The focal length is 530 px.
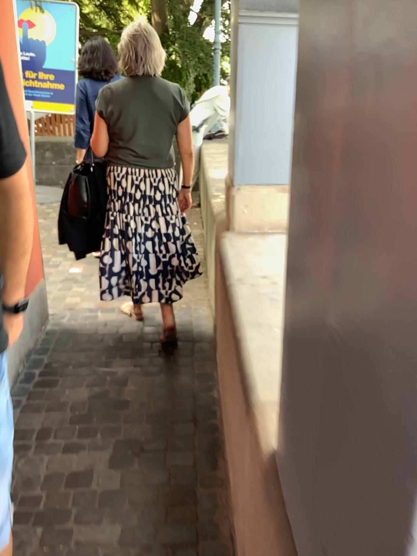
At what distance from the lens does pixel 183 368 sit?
272cm

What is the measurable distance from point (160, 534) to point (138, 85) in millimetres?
1958

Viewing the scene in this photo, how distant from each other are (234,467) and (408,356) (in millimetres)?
1109

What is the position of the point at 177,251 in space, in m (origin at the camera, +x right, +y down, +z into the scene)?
(-0.16, -0.14, 2.82)

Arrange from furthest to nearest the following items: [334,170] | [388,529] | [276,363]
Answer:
[276,363] > [334,170] > [388,529]

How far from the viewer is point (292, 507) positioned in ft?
2.86

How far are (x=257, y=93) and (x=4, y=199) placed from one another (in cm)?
156

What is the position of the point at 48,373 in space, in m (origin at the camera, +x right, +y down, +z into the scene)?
(-0.79, 0.47, 2.65)

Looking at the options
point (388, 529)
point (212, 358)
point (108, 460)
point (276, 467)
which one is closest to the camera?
point (388, 529)

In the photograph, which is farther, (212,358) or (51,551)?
(212,358)

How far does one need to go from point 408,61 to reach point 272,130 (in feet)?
6.82

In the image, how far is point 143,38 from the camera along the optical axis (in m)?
2.50

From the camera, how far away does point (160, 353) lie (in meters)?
2.84

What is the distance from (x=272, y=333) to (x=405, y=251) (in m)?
1.10

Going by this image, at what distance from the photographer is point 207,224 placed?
3.54 m

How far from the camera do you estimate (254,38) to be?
7.40 feet

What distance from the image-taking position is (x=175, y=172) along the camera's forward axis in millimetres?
2824

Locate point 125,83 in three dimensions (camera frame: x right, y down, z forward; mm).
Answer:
(-404, -953, 2560)

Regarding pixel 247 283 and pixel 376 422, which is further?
pixel 247 283

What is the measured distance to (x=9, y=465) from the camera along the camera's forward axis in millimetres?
1103

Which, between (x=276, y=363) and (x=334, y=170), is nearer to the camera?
(x=334, y=170)

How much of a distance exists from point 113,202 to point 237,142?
74 centimetres

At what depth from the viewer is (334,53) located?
60 cm
